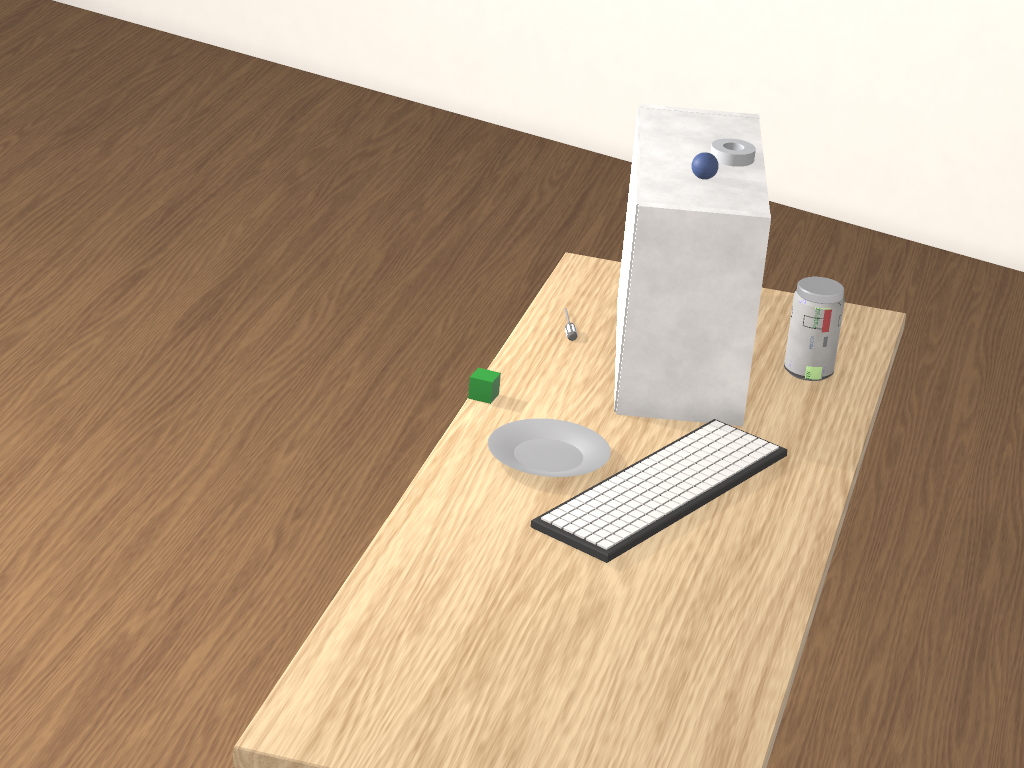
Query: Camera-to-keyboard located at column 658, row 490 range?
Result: approx. 3.35 m
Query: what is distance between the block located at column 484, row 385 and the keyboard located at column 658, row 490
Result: approx. 0.36 m
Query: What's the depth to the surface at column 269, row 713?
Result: approx. 2.83 m
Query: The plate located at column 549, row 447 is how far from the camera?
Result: approx. 3.47 m
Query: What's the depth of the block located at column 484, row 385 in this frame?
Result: approx. 3.57 m
